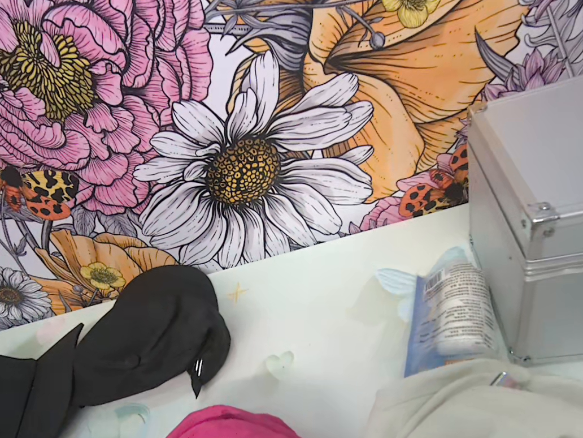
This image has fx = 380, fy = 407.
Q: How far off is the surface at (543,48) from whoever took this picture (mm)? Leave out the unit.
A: 420
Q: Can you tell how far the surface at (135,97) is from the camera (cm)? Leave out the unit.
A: 43.0
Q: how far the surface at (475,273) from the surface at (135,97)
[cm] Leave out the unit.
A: 39.9
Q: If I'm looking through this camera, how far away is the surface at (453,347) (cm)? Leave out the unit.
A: 33.0
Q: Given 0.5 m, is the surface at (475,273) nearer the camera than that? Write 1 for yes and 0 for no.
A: 1
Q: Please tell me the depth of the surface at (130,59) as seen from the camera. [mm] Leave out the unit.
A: 407
